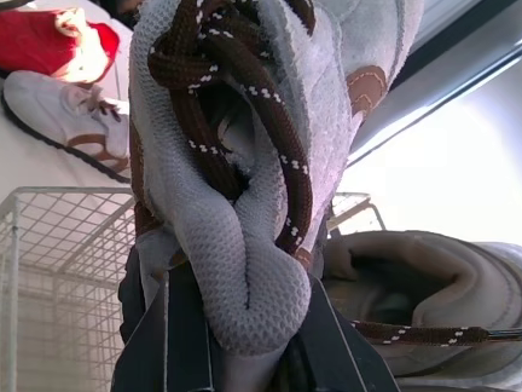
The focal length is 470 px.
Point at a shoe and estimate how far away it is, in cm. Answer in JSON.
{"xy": [69, 117], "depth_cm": 44.2}
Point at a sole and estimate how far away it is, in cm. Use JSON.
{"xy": [13, 117], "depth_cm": 44.3}
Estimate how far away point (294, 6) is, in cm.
7.6
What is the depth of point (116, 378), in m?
0.06
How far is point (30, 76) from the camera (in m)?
0.44
